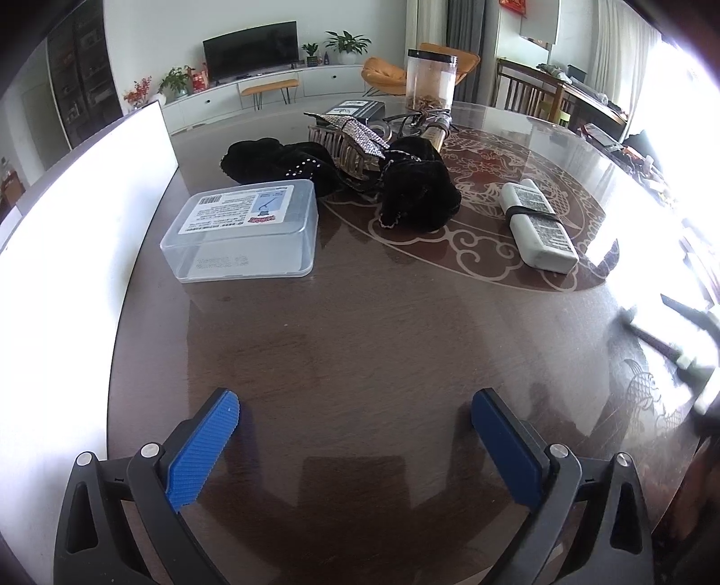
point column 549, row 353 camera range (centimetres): 12.5
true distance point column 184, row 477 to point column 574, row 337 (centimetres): 20.1
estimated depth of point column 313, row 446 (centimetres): 10.4
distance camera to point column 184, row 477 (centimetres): 6.0
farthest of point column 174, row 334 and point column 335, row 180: point column 335, row 180
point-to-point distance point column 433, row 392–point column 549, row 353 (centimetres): 7.5
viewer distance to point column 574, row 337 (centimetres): 12.9
